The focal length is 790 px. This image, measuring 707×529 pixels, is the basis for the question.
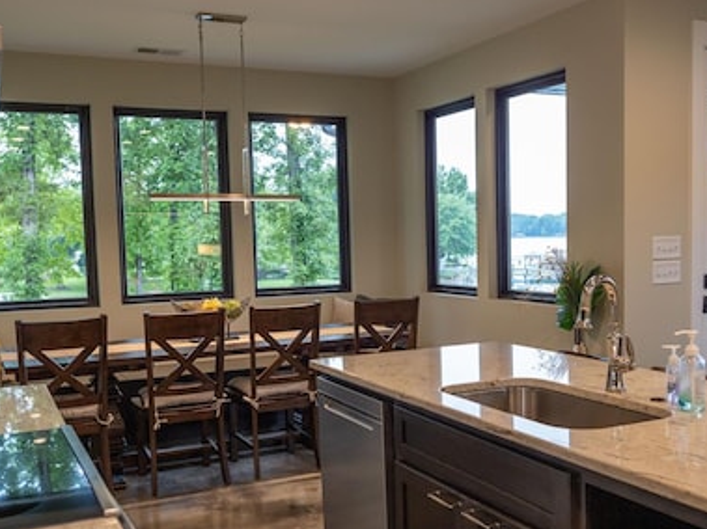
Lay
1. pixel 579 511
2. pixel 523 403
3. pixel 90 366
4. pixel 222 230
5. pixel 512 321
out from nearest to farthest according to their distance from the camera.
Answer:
1. pixel 579 511
2. pixel 523 403
3. pixel 90 366
4. pixel 512 321
5. pixel 222 230

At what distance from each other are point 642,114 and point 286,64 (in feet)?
9.63

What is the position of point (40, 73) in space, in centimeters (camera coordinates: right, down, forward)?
(-221, -135, 579)

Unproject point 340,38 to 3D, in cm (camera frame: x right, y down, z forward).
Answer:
(-8, -152, 543)

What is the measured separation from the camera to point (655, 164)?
4.43 meters

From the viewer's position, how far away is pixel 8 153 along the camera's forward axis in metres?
5.78

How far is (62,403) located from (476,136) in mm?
3304

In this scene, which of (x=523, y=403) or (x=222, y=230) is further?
(x=222, y=230)

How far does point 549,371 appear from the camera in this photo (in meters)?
2.70

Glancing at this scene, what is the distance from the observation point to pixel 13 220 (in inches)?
228

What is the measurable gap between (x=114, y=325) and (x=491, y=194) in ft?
9.65

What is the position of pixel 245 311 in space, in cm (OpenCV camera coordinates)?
(-83, 37, 618)

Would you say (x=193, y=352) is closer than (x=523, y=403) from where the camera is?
No

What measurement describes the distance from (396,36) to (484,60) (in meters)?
0.66

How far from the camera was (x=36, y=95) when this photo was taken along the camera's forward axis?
5774 mm

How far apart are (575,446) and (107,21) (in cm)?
421

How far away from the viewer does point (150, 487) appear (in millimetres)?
4500

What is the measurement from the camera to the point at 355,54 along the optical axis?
5.96 meters

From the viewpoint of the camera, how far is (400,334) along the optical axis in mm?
4910

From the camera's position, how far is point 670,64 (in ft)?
14.5

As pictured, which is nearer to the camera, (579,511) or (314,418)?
(579,511)

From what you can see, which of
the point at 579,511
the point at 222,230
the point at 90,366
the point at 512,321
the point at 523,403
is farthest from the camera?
the point at 222,230

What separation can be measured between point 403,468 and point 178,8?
10.7 feet
